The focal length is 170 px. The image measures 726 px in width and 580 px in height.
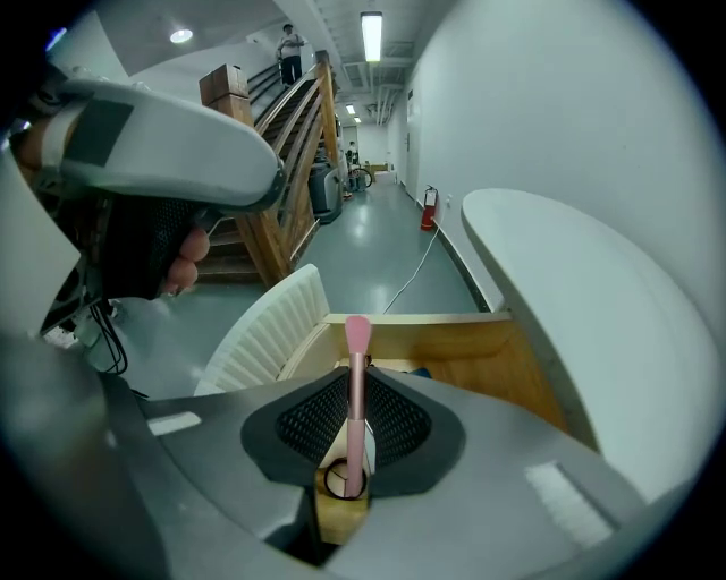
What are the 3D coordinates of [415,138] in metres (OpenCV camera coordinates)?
(0.807, -2.117, 1.980)

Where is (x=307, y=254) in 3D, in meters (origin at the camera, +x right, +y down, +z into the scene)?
(-0.474, -0.277, 1.514)

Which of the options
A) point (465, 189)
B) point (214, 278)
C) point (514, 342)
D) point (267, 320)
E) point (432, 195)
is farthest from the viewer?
point (432, 195)

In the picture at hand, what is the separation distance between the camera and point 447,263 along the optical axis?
1.268 metres

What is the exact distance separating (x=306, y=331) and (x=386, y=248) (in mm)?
1401

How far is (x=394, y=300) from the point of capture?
3.424ft

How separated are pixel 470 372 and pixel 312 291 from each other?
0.852ft

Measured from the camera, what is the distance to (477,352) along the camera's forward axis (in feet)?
0.736

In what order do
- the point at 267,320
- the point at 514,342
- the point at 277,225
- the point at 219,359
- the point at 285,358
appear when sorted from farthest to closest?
the point at 277,225 > the point at 514,342 > the point at 285,358 > the point at 267,320 > the point at 219,359

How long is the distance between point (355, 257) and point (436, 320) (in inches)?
50.06

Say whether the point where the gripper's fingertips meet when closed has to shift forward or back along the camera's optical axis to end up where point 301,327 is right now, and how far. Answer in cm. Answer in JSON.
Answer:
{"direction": "forward", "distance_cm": 6.6}

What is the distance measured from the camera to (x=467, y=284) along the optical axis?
1.038 meters

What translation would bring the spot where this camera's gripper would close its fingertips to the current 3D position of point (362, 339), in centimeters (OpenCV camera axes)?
(0.9, -1.6, 0.7)

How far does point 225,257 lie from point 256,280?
0.507 m

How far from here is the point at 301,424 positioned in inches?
2.48

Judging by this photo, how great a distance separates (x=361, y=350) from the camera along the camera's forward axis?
0.365 ft

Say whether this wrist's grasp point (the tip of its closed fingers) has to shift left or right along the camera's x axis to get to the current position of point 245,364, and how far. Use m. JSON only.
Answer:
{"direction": "left", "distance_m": 0.084}

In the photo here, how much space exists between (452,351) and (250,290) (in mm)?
1322

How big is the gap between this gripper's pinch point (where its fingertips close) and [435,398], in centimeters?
5.7

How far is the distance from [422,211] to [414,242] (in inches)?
34.14

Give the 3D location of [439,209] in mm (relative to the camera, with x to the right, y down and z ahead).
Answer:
(786, -750, 1529)

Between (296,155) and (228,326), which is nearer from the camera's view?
(228,326)

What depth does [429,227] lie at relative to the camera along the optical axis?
1680mm

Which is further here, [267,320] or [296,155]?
[296,155]

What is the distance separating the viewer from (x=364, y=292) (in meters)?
1.119

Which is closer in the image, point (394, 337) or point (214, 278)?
point (394, 337)

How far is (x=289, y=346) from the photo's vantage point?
0.524 ft
